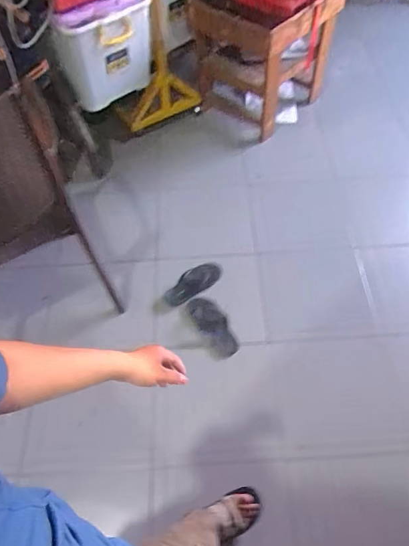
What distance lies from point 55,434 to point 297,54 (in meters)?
1.825

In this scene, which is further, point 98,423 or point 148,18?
point 148,18

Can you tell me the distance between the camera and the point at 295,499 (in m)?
1.128

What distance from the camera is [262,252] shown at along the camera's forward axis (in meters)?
1.714

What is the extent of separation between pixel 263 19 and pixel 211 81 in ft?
1.344

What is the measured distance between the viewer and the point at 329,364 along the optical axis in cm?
134.2

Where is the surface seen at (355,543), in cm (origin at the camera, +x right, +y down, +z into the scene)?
(42.2, 75.6, 105.0)

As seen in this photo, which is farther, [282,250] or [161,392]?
[282,250]

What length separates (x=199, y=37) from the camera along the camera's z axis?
1.923 metres

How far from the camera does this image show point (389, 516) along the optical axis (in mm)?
1078

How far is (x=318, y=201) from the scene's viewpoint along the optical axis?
6.027ft

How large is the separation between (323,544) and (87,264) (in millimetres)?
1240

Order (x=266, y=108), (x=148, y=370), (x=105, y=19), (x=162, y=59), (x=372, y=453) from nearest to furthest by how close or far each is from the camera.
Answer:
(x=148, y=370) → (x=372, y=453) → (x=105, y=19) → (x=162, y=59) → (x=266, y=108)

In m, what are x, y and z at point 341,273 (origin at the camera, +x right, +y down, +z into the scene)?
(0.595, 0.008, 1.778)

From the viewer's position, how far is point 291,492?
1.139 meters

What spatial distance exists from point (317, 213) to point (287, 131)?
0.480 meters

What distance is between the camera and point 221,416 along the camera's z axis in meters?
1.270

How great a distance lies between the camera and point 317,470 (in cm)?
116.0

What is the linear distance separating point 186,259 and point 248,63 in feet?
3.171

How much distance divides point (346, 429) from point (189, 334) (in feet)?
2.001

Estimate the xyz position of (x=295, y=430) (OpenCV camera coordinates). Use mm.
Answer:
(286, 499, 1237)

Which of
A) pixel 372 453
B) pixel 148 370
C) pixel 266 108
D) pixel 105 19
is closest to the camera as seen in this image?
pixel 148 370

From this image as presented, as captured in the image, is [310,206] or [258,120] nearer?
[310,206]
